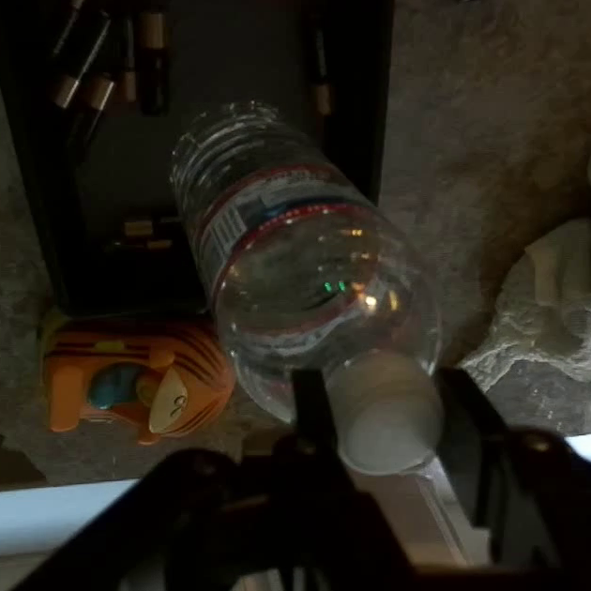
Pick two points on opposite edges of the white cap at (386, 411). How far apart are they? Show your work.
True size ≈ 3.0 cm
Opposite edges: (377, 352), (397, 474)
Size in pixels = √((397 − 377)² + (474 − 352)²) = 124 px
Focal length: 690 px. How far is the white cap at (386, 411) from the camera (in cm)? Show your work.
Distance from the camera = focal length × true size / size in pixels = 690 × 3.0 / 124 = 16.7 cm
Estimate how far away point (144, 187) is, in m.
0.372
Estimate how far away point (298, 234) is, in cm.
19.8
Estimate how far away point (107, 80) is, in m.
0.326
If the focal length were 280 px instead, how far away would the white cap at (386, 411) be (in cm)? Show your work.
Distance from the camera = focal length × true size / size in pixels = 280 × 3.0 / 124 = 6.8 cm
